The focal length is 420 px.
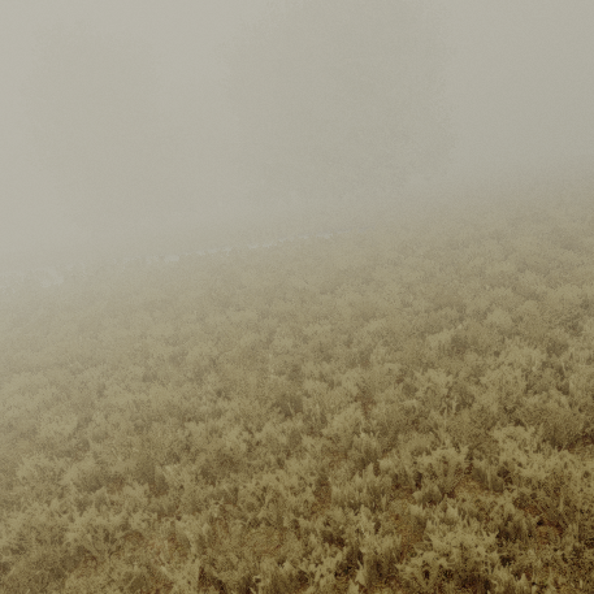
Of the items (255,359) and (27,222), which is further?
(27,222)

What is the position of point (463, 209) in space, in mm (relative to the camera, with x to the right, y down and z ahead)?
(8668, -4442, 21549)

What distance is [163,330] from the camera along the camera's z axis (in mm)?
10598

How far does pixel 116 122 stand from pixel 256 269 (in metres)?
32.8

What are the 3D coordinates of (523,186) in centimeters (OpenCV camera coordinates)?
(1587, -763, 2896)

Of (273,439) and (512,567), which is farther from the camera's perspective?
(273,439)

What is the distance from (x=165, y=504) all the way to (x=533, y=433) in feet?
14.7

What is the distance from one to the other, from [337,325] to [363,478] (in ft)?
15.4

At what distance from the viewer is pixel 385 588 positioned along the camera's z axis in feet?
11.4

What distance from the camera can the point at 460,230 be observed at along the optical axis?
55.4ft

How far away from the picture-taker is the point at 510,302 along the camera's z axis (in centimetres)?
818

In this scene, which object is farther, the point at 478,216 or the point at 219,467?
the point at 478,216

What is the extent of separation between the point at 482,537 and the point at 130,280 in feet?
59.1

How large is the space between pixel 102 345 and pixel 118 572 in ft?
25.1

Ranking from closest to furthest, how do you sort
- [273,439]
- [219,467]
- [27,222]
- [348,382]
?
[219,467] → [273,439] → [348,382] → [27,222]

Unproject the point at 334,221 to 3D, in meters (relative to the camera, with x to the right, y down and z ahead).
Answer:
(2.50, -4.77, 27.28)

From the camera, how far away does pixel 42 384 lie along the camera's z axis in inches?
332

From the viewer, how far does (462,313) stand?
8.91 m

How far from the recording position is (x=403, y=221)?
21486 millimetres

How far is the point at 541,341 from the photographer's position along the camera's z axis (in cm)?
651

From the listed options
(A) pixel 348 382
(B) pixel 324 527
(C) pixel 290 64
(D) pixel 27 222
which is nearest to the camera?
(B) pixel 324 527

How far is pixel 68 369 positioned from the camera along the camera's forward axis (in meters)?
9.37

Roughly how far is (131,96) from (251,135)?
11.8m
